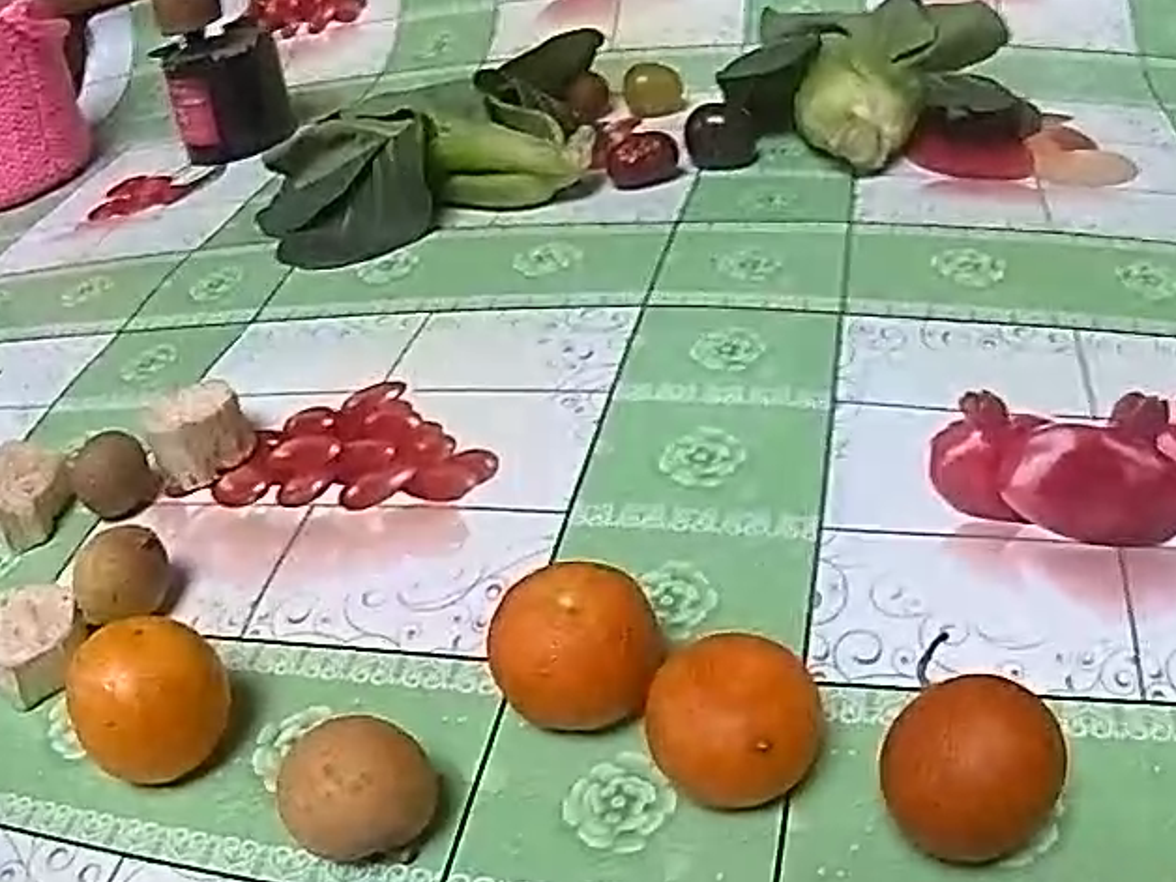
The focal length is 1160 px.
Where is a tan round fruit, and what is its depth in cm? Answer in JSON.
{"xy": [358, 783], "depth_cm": 19.2}
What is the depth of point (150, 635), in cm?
21.2
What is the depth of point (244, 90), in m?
0.477
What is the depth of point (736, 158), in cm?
41.1
